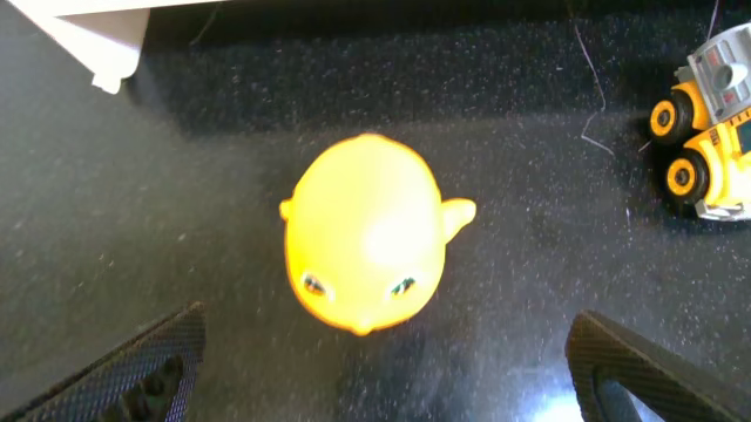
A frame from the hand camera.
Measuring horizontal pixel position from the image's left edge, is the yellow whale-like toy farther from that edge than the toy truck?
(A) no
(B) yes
A

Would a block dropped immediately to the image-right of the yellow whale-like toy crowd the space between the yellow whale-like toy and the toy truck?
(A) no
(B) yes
B

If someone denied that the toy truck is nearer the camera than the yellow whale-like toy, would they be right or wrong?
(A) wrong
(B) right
B

